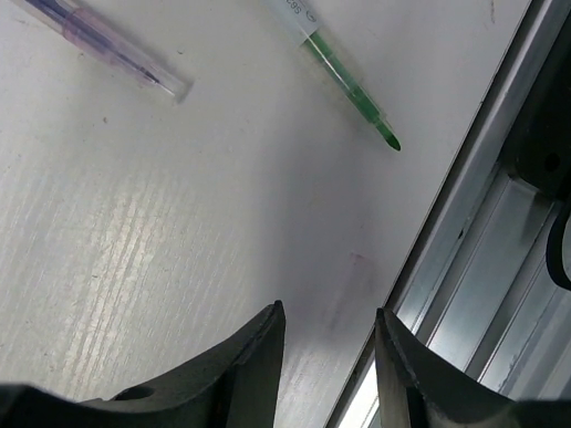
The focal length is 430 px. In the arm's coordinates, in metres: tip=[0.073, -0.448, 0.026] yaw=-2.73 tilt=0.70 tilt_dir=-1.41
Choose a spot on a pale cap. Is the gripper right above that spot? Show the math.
Pale cap: at (349, 291)
Where the gripper would land: (324, 304)
Error right in the picture ≈ 0.010 m
Error up in the picture ≈ 0.005 m
Picture right, in the arm's axes = (cos(yaw), sin(yaw)) = (cos(-2.73), sin(-2.73)) = (-0.916, -0.400)
Picture up, in the arm's axes = (-sin(yaw), cos(yaw)) = (0.400, -0.916)
Move = error right · picture right + error up · picture up = 0.010 · (-0.916, -0.400) + 0.005 · (0.400, -0.916) = (-0.007, -0.009) m
Goal = tip + move = (0.073, -0.448) + (-0.007, -0.009) = (0.066, -0.457) m
Distance to move = √((-0.007)² + (-0.009)²) = 0.011 m
Lined up (within 0.02 m)? 0.011 < 0.02, so yes
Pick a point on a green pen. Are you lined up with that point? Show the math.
Green pen: at (349, 89)
Where the gripper would land: (324, 304)
Error right in the picture ≈ 0.007 m
Error up in the picture ≈ 0.076 m
Picture right, in the arm's axes = (cos(yaw), sin(yaw)) = (cos(-2.73), sin(-2.73)) = (-0.916, -0.400)
Picture up, in the arm's axes = (-sin(yaw), cos(yaw)) = (0.400, -0.916)
Move = error right · picture right + error up · picture up = 0.007 · (-0.916, -0.400) + 0.076 · (0.400, -0.916) = (0.024, -0.072) m
Goal = tip + move = (0.073, -0.448) + (0.024, -0.072) = (0.097, -0.520) m
Distance to move = √(0.024² + (-0.072)²) = 0.076 m
Lined up (within 0.02 m)? 0.076 ≥ 0.02, so no
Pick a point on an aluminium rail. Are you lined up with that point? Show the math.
Aluminium rail: at (480, 251)
Where the gripper would land: (324, 304)
Error right in the picture ≈ 0.061 m
Error up in the picture ≈ 0.019 m
Picture right, in the arm's axes = (cos(yaw), sin(yaw)) = (cos(-2.73), sin(-2.73)) = (-0.916, -0.400)
Picture up, in the arm's axes = (-sin(yaw), cos(yaw)) = (0.400, -0.916)
Move = error right · picture right + error up · picture up = 0.061 · (-0.916, -0.400) + 0.019 · (0.400, -0.916) = (-0.048, -0.042) m
Goal = tip + move = (0.073, -0.448) + (-0.048, -0.042) = (0.025, -0.490) m
Distance to move = √((-0.048)² + (-0.042)²) = 0.064 m
Lined up (within 0.02 m)? 0.064 ≥ 0.02, so no
